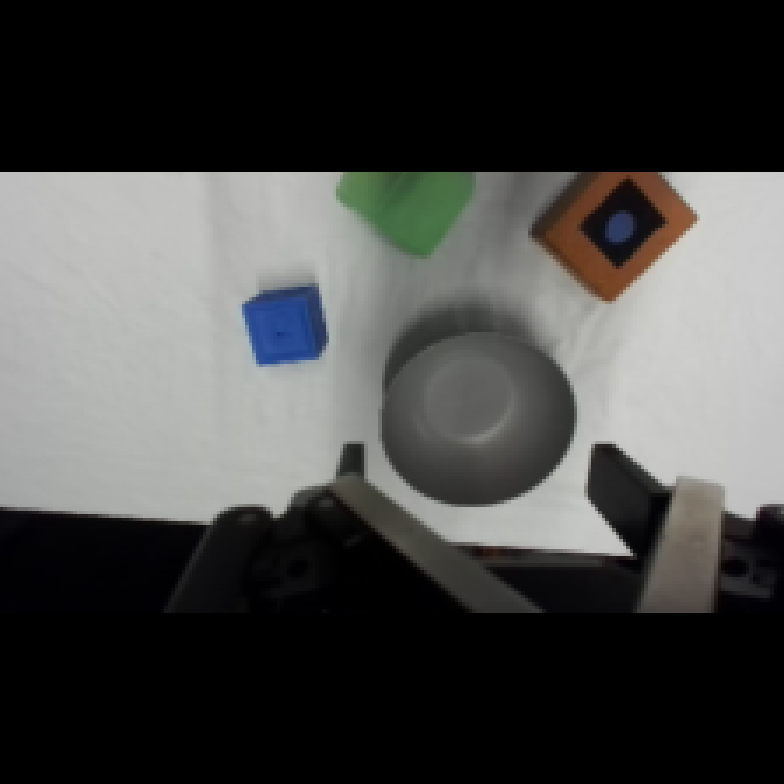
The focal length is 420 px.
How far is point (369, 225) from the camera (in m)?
0.379
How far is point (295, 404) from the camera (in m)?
0.445
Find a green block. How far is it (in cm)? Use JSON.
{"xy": [407, 208], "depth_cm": 33.6}
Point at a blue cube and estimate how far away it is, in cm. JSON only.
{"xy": [285, 327], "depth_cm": 36.6}
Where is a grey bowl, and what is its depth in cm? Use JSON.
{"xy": [477, 418], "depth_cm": 44.5}
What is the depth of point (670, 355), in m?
0.422
